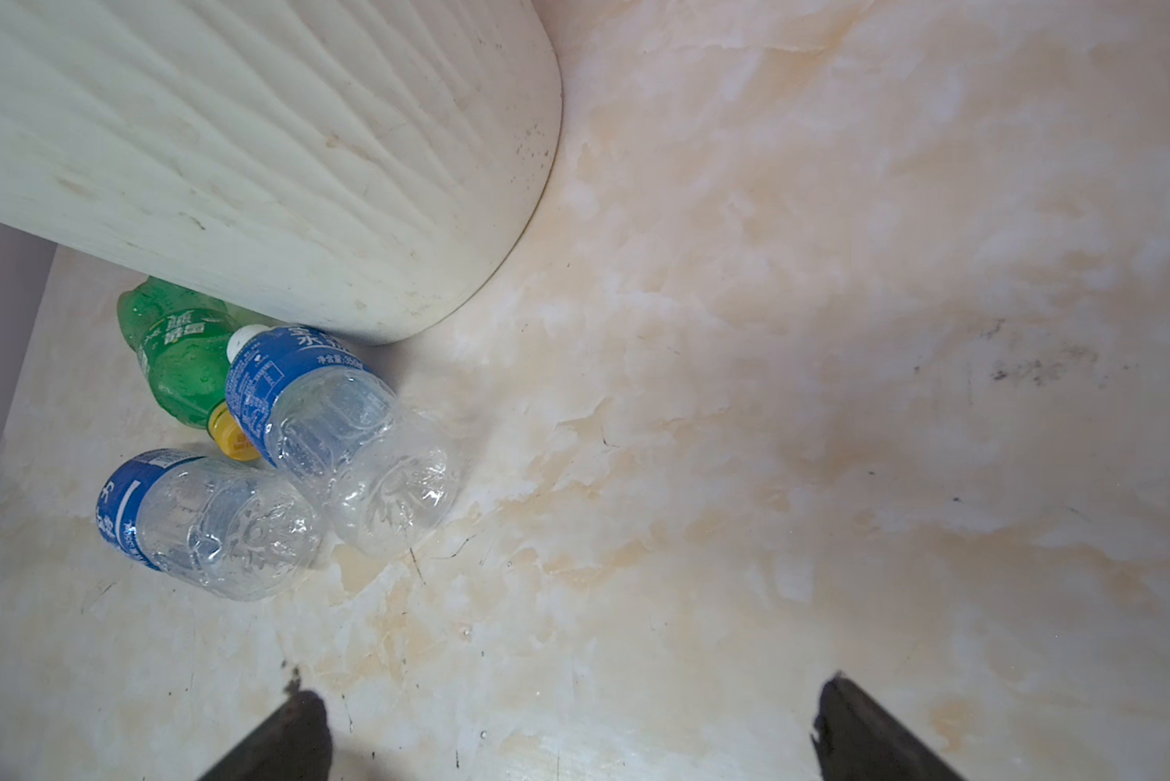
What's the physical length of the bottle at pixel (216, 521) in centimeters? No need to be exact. Around 12 centimeters.
